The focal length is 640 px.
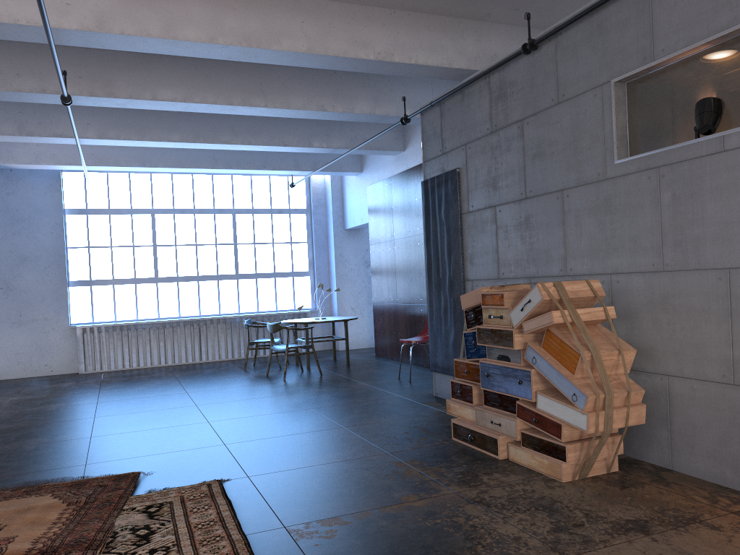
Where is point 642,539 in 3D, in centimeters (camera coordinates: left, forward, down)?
(-123, 321, 124)

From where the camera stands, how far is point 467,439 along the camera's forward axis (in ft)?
17.0

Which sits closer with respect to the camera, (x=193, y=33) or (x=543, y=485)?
(x=543, y=485)

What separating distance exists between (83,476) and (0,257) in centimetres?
803

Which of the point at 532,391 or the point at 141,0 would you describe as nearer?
the point at 532,391

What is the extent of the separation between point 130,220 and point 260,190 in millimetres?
2565

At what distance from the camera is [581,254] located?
501 cm

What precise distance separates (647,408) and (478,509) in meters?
1.53

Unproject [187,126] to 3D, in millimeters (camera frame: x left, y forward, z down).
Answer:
(2960, 9026, -2333)

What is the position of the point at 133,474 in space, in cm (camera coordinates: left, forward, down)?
(194, 470, 134)

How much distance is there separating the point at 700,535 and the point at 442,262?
14.0 feet

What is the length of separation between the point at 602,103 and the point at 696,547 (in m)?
3.09

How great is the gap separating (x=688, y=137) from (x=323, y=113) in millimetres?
4765

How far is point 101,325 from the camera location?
11589 mm

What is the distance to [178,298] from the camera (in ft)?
40.8

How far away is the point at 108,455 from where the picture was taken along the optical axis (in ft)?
17.9

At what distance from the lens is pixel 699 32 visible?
3.91 meters

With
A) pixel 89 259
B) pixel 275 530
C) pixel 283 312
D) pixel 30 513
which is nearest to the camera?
pixel 275 530

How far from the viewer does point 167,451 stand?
5497mm

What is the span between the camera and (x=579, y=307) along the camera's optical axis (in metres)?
4.47

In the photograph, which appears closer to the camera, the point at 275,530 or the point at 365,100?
the point at 275,530

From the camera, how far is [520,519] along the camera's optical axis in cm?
354

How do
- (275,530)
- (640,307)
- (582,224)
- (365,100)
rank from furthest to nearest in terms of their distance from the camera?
1. (365,100)
2. (582,224)
3. (640,307)
4. (275,530)
